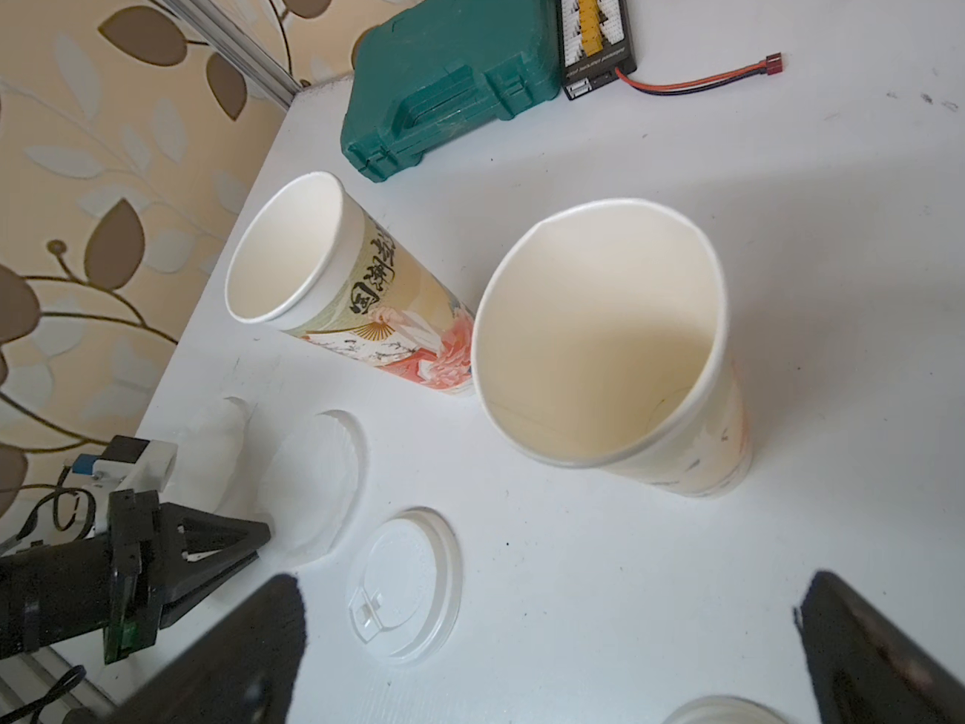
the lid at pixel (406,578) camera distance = 34 cm
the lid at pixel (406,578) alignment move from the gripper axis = left: 10 cm and down: 21 cm
